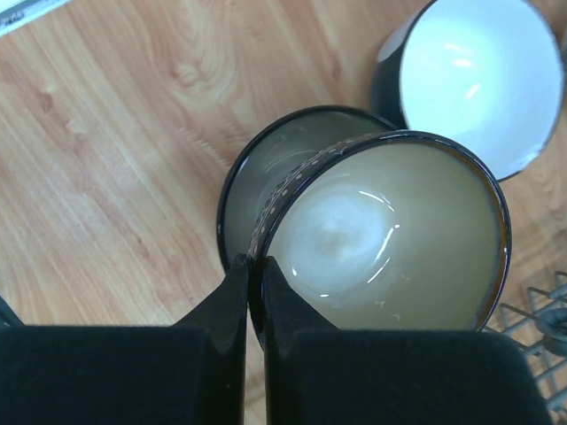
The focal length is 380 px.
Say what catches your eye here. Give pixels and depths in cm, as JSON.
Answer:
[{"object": "white-lined bowl", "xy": [477, 80], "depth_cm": 26.6}, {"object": "dark-rimmed bowl", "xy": [389, 240], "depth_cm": 18.7}]

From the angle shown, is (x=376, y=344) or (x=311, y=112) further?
(x=311, y=112)

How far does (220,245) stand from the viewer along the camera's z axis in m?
0.192

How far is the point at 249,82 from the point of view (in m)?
0.248

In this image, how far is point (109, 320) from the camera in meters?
0.235

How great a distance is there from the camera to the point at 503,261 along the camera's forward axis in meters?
0.166

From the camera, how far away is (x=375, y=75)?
240 mm

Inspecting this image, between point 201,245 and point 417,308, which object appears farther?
point 201,245

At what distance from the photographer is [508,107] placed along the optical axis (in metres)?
0.256

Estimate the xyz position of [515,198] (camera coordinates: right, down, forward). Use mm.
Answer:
(187, -11, 320)

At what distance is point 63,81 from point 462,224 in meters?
0.227

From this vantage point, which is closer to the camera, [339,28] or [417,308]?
[417,308]

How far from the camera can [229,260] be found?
0.631ft

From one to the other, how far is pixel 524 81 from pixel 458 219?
13.5 centimetres

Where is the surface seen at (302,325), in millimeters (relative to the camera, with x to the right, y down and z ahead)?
(4, 24, 81)

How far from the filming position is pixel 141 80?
0.749 feet

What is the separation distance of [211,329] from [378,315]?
0.126 metres

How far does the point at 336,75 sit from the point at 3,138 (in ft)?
0.693
